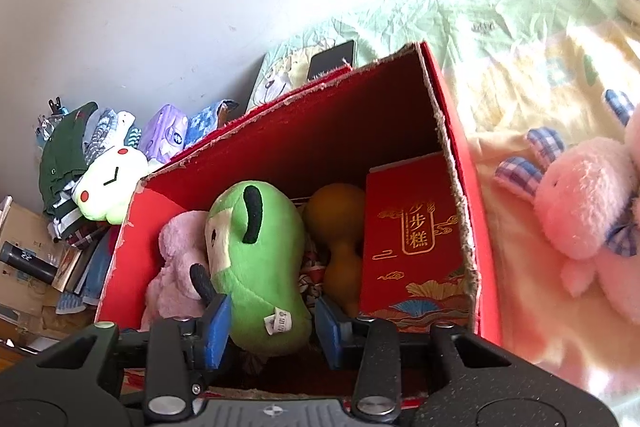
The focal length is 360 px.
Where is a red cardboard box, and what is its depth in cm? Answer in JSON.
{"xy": [384, 112], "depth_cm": 22.3}
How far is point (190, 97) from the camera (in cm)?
76.7
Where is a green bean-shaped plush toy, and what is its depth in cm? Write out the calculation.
Location: (254, 228)
Opposite edges: (251, 180), (264, 355)
Size in pixels = sqrt((264 - 251)**2 + (355 - 180)**2) = 175 px
True size ~ 10.5 cm
Distance from the camera = focal length * true size / size in pixels = 360 * 10.5 / 175 = 21.6 cm
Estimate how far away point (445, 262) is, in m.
0.19
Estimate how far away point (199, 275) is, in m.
0.21
